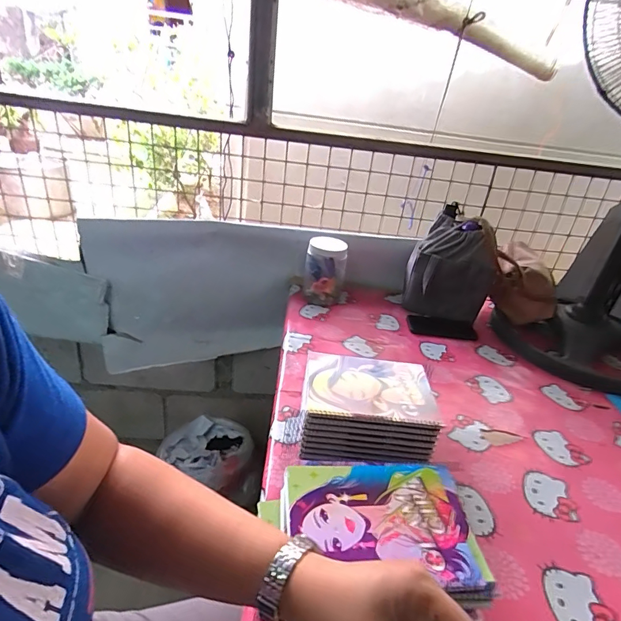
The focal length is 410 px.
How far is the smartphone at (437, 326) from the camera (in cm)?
102.2
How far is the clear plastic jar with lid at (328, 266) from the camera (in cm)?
106.5
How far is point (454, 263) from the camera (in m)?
1.002
